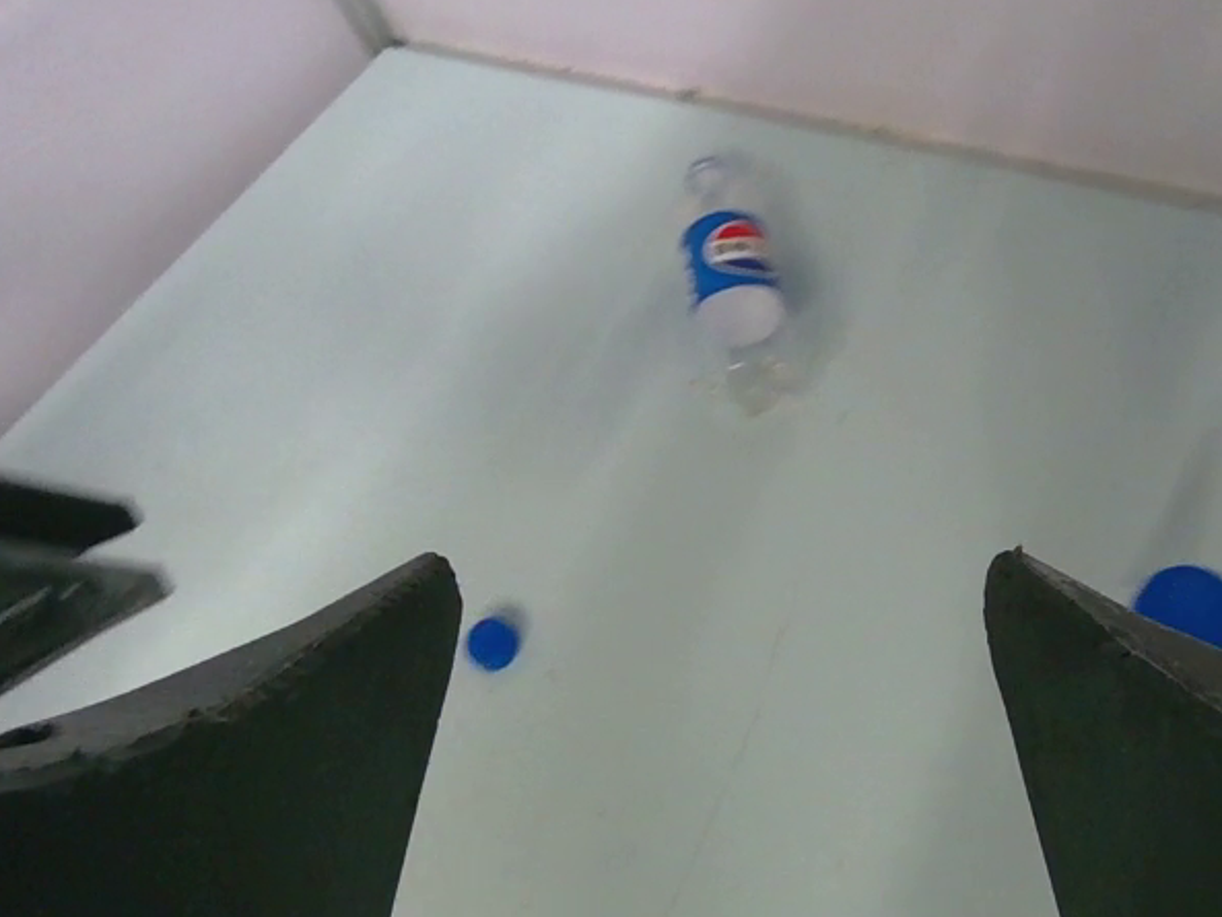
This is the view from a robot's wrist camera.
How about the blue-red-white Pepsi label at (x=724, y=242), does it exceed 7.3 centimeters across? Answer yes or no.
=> no
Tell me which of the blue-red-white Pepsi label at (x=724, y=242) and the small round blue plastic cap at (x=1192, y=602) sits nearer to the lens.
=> the small round blue plastic cap
